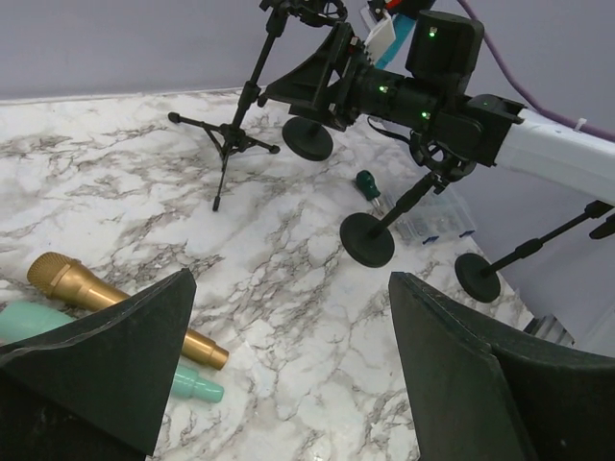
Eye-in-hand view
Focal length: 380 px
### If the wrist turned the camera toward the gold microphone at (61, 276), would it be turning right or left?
left

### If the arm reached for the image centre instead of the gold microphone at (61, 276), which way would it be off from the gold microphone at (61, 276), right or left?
right

